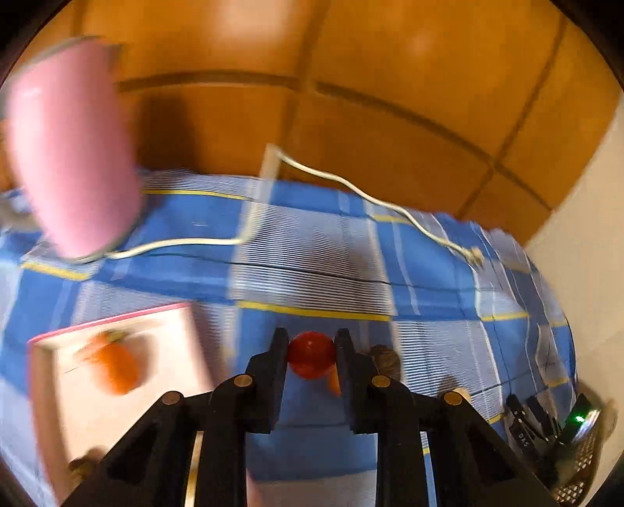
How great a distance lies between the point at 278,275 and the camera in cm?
25.0

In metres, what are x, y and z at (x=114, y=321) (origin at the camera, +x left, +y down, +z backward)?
(0.165, 0.043, -0.149)

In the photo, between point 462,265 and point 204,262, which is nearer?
point 204,262

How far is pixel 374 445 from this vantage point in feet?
0.556

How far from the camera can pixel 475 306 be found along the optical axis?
12.06 inches

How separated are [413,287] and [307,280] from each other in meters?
0.145

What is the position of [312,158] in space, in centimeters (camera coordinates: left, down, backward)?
(-0.3, -17.5, -34.5)

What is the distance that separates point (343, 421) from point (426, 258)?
0.825ft

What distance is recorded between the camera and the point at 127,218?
0.695ft

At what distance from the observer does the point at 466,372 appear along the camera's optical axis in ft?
0.779

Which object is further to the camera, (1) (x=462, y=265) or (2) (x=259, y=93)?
(1) (x=462, y=265)

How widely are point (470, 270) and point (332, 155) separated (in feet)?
0.934

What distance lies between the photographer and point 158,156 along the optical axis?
0.980 feet

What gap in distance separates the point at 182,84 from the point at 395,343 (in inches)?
16.91

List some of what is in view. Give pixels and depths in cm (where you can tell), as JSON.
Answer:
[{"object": "orange fruit", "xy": [118, 368], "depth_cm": 12.4}, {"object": "red fruit", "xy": [312, 354], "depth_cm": 10.8}, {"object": "pink-rimmed tray", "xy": [116, 409]}]

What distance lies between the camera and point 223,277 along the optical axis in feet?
0.754

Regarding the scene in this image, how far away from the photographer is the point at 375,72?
0.231 meters

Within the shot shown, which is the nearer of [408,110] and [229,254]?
[229,254]
